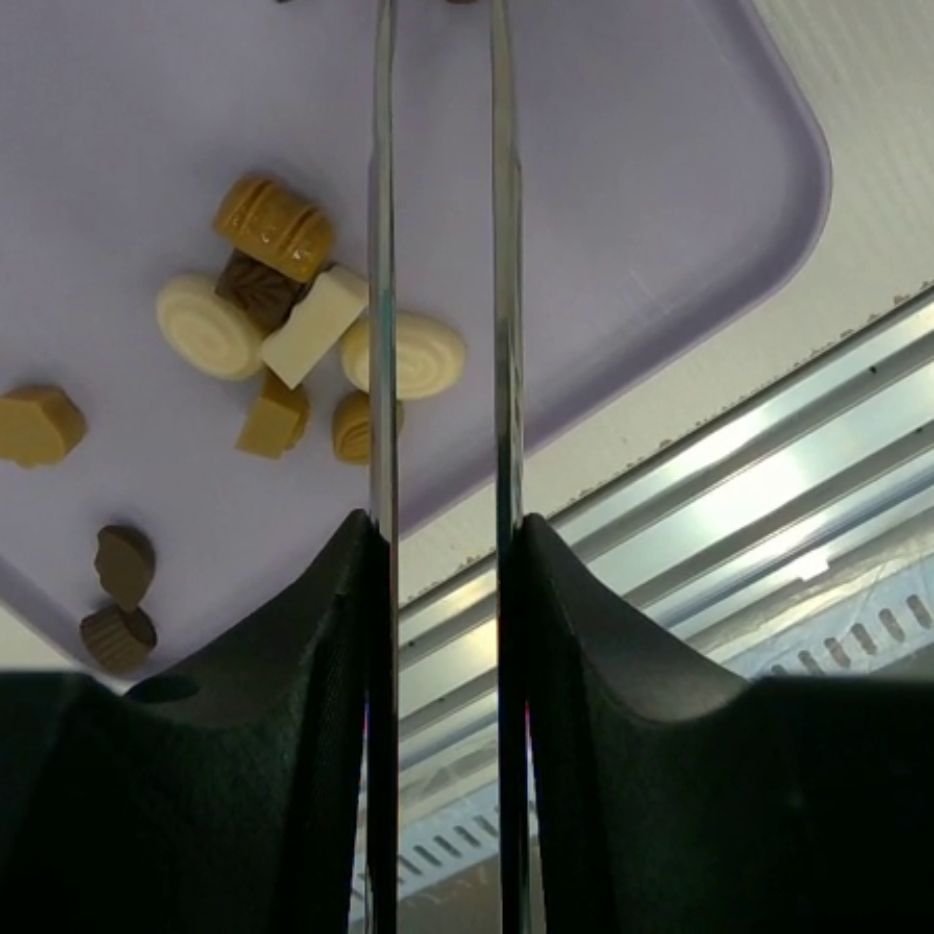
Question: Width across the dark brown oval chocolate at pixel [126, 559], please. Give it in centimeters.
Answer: 2.0 cm

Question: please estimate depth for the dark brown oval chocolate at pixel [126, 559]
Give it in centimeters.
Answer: 28.1 cm

